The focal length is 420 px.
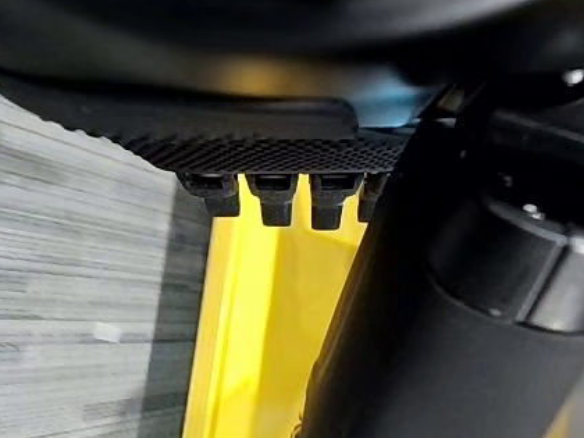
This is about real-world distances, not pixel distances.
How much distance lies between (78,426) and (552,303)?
2.464ft

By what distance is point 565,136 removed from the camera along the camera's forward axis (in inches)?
2.32

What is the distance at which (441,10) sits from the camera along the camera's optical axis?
0.164 feet

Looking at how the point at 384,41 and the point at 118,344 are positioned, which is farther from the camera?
the point at 118,344

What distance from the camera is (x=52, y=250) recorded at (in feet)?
1.99

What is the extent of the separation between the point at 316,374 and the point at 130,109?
0.07 meters

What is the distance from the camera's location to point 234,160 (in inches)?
3.87

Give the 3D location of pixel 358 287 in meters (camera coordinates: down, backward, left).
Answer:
(0.013, -0.078, -0.012)

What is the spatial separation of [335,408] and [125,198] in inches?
26.23

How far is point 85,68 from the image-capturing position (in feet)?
0.20

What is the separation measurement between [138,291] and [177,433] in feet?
0.97

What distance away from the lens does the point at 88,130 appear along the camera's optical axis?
74mm

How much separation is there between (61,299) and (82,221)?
11.7cm

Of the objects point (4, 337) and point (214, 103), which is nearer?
point (214, 103)

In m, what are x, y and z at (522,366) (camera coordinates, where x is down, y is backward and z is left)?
(0.023, -0.063, -0.036)

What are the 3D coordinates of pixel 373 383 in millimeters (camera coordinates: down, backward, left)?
(30, -74, -15)

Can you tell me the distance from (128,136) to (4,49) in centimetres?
2.2

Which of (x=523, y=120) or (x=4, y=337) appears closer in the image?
(x=523, y=120)

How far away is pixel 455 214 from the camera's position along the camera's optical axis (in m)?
0.06

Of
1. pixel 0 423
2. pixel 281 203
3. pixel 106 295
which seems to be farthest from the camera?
pixel 106 295

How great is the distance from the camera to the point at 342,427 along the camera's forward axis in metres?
0.08

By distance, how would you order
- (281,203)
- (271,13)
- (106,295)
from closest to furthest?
(271,13)
(281,203)
(106,295)

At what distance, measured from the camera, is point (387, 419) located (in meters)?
0.07
